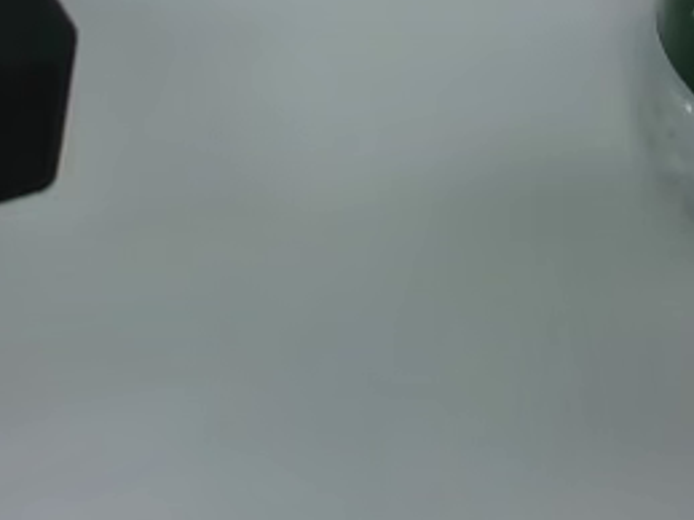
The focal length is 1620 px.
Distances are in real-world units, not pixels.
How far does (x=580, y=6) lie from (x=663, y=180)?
4.4 cm

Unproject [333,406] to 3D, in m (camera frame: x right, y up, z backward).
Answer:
(-0.002, -0.022, -0.245)

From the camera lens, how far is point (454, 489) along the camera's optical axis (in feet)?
0.77

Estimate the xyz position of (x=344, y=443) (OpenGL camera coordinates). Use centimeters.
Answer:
(0.0, -2.7, -24.1)

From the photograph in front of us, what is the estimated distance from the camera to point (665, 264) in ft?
0.85

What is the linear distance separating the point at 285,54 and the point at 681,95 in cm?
7.7

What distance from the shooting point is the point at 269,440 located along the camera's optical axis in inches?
9.51

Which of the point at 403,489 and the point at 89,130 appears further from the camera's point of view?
the point at 89,130

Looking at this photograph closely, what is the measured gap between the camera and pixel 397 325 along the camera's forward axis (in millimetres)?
254

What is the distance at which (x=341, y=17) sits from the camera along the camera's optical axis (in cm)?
29.7

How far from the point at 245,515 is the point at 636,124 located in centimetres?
9.9

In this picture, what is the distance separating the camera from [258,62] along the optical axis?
29.1 centimetres

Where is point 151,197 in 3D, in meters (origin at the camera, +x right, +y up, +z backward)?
(-0.033, 0.011, -0.271)

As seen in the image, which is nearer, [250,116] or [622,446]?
[622,446]

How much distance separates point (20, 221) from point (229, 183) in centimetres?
3.5

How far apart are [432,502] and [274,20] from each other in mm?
104

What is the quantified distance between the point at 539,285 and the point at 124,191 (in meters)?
0.07

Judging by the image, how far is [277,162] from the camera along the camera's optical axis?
276mm

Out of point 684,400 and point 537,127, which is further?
point 537,127

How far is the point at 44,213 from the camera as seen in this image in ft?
0.89

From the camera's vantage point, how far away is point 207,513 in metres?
0.23
